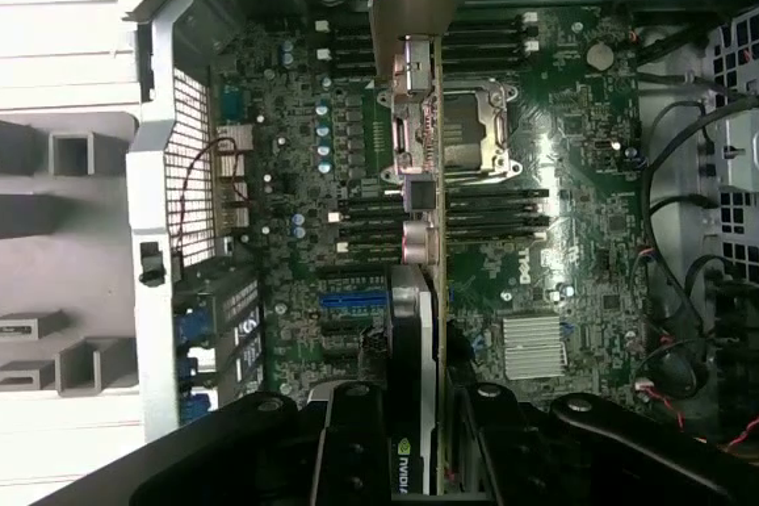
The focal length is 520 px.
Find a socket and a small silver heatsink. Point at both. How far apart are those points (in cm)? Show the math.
Socket: at (482, 132), depth ≈ 38.1 cm
Small silver heatsink: at (536, 346), depth ≈ 38.3 cm
Gap in the image plane ≈ 16.4 cm
Depth gap = 38.3 − 38.1 = 0.2 cm
Distance = √(gap in the image plane² + depth gap²) = √(16.4² + 0.2²) = 16.4 cm
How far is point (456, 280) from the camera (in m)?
0.384
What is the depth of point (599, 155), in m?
0.388
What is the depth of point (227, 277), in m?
0.319
